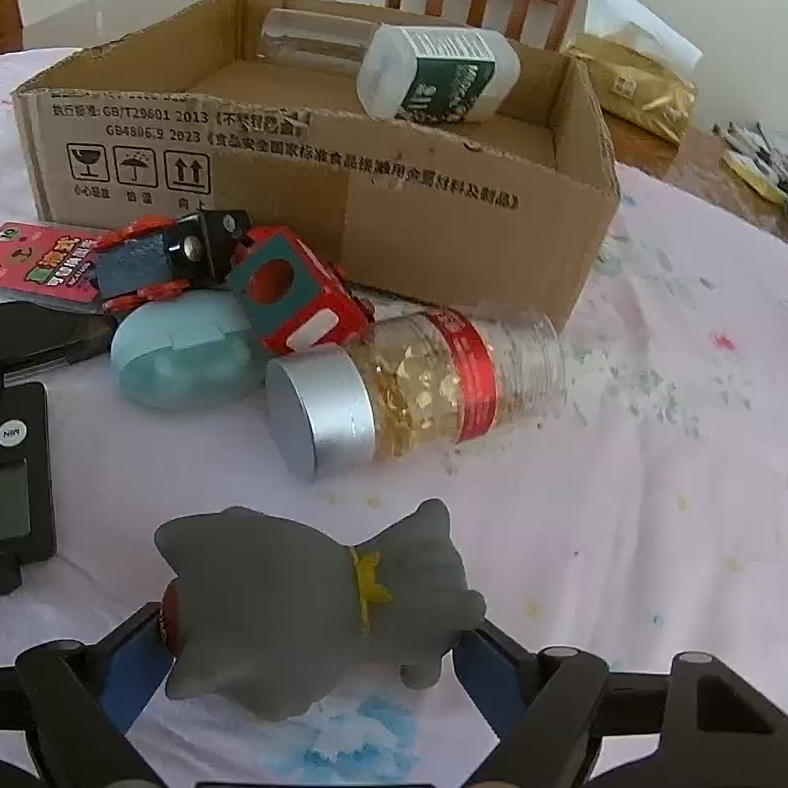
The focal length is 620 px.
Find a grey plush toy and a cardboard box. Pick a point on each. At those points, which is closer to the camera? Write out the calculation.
Grey plush toy: at (269, 608), depth ≈ 12.1 cm
Cardboard box: at (168, 121), depth ≈ 20.3 cm
Depths: 12.1 < 20.3
Answer: grey plush toy
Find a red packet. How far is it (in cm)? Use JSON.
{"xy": [35, 259], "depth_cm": 23.8}
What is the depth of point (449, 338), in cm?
17.8
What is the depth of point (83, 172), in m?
0.231
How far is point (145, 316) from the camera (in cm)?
20.6
